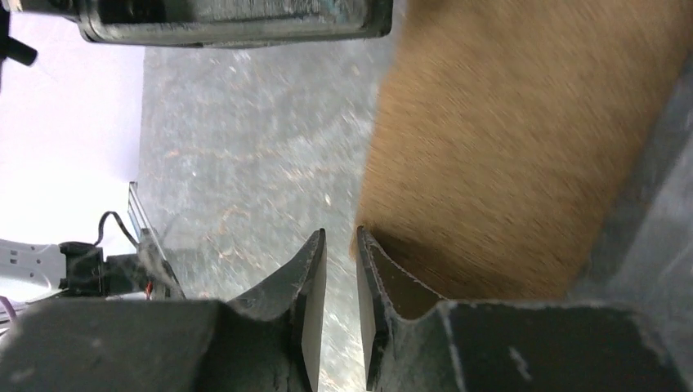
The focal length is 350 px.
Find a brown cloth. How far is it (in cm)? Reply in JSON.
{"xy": [528, 85], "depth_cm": 11.6}
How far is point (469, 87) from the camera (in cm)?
13.0
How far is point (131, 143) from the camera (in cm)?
75.0
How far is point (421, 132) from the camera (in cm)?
14.3
